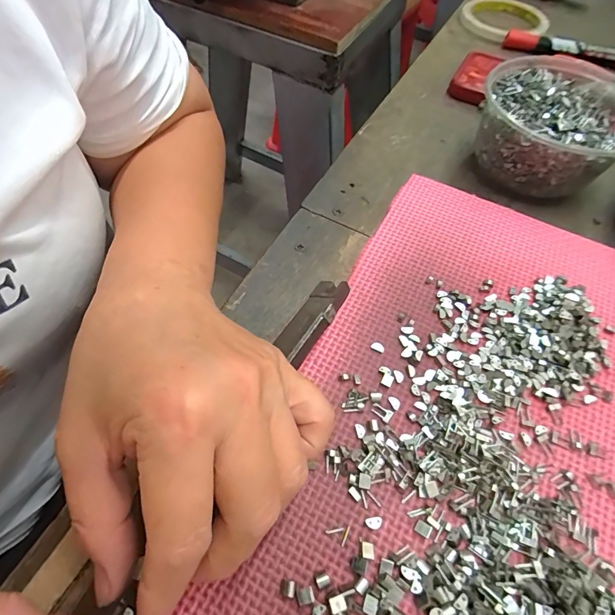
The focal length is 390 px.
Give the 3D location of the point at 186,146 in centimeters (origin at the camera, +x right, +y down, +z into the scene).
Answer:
(-8.4, -11.1, 26.1)

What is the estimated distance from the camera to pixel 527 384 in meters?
0.211

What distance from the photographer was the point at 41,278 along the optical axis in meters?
0.178

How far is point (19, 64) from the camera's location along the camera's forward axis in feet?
0.499

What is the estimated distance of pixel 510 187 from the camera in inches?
11.98

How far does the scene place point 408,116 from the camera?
0.361 meters

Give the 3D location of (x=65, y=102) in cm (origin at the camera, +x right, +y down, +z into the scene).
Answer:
(-11.1, -9.4, 16.9)

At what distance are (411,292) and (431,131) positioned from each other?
19.2 centimetres

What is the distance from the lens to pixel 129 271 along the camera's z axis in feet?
0.537

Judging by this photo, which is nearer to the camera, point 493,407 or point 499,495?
point 499,495

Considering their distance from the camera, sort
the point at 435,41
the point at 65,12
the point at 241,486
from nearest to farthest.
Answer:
the point at 241,486, the point at 65,12, the point at 435,41

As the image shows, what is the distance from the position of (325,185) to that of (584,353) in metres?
0.202

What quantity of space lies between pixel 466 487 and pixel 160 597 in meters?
0.134

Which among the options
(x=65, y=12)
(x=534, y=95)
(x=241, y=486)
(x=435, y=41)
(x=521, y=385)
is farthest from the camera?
(x=435, y=41)

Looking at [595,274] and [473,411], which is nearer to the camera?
[473,411]

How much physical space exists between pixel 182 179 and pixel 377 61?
657 millimetres

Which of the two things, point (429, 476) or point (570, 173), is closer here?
point (429, 476)

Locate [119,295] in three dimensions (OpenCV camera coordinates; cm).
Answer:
(-7.8, -0.5, 15.4)

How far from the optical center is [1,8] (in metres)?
0.141

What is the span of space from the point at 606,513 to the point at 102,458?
0.218 metres

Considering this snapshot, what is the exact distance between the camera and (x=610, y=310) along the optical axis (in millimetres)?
241

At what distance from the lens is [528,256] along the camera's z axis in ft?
0.853

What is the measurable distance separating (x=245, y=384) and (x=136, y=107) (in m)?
0.192
